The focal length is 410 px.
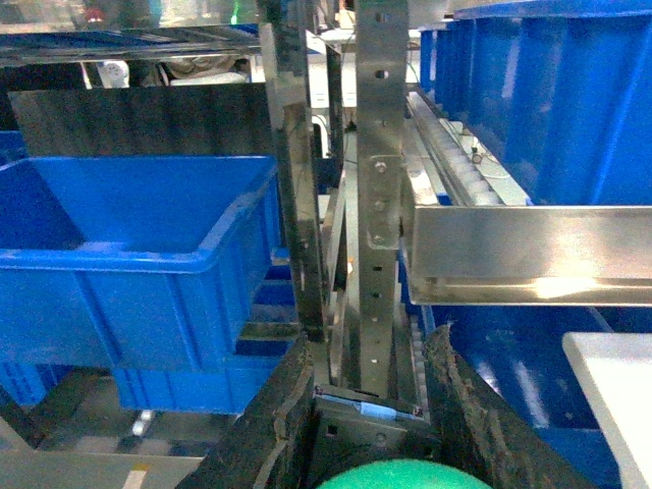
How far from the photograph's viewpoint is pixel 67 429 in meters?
0.913

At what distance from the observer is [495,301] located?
0.369 m

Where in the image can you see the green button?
(402, 475)

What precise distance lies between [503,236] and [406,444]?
1.005ft

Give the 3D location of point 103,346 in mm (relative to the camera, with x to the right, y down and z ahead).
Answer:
(-264, 113, 471)

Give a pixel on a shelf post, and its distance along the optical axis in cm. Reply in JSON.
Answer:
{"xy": [377, 195], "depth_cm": 49.0}

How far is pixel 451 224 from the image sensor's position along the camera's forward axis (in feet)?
1.176

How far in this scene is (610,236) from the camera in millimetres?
342

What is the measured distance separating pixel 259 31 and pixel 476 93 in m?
0.342

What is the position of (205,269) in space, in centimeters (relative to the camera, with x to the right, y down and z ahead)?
(-12.3, 2.0, 39.8)

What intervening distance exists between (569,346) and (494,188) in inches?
7.62

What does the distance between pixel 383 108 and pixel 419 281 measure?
18.7 centimetres

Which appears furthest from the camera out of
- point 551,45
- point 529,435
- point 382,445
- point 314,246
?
point 314,246

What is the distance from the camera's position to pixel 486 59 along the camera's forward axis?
50.9 cm

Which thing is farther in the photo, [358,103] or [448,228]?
[358,103]

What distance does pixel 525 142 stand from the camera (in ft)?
1.243

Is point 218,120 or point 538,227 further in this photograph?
point 218,120

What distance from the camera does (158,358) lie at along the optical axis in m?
0.475

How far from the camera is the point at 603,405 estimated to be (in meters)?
0.384
